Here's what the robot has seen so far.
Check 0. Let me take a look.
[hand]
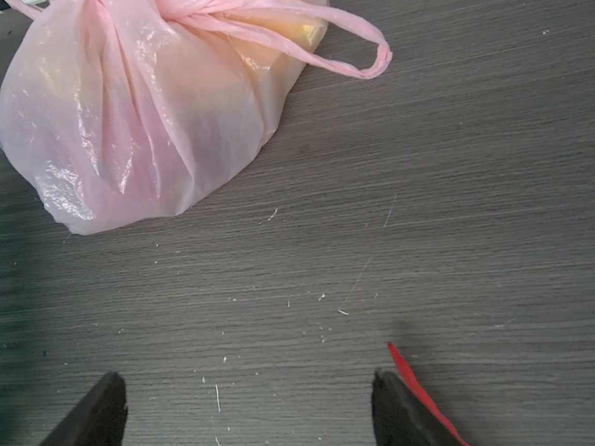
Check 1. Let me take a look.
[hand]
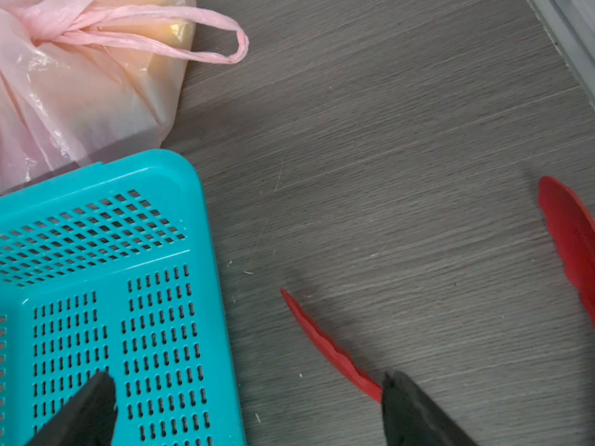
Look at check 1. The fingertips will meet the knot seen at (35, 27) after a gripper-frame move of 157 millimetres to the left, 74 millimetres up and 221 millimetres forward.
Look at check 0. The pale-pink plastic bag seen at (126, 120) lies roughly 190 millimetres from the fingertips.
